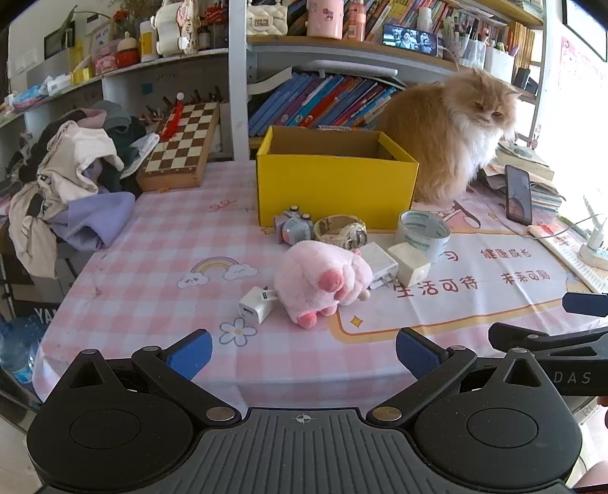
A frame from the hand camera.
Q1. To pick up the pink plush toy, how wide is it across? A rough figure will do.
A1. 10 cm

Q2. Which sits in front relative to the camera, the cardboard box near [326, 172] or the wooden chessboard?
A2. The cardboard box

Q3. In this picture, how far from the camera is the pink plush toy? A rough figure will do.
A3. 25 cm

